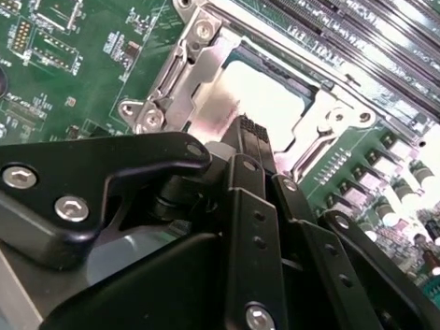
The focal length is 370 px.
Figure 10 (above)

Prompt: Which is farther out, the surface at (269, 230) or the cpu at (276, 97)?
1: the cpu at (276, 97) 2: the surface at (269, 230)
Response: 1: the cpu at (276, 97)

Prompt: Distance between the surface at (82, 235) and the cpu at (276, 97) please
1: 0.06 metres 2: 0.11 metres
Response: 2: 0.11 metres

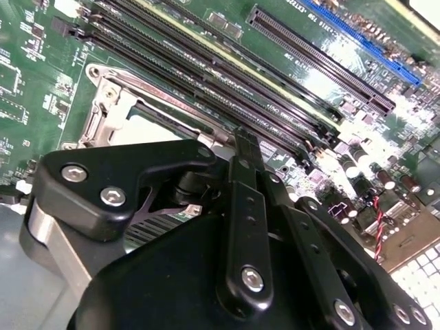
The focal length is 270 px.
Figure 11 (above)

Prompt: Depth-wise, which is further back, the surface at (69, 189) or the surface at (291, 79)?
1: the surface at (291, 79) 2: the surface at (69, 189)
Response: 1: the surface at (291, 79)

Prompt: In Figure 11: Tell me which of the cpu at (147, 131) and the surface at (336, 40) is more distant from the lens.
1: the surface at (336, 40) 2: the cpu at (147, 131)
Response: 2: the cpu at (147, 131)

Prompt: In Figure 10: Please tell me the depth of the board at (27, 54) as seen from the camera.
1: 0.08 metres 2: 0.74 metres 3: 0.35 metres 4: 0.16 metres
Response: 4: 0.16 metres

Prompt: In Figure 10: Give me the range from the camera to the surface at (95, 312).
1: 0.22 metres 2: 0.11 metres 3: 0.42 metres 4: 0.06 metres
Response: 4: 0.06 metres

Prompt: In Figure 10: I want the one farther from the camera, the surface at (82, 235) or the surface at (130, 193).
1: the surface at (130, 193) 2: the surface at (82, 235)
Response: 1: the surface at (130, 193)

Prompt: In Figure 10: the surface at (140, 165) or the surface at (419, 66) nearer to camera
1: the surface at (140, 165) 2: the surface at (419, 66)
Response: 1: the surface at (140, 165)

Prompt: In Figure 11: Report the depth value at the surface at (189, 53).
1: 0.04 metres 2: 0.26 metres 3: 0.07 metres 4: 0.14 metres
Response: 4: 0.14 metres

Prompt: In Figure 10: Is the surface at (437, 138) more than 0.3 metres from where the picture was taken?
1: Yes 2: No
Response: 2: No

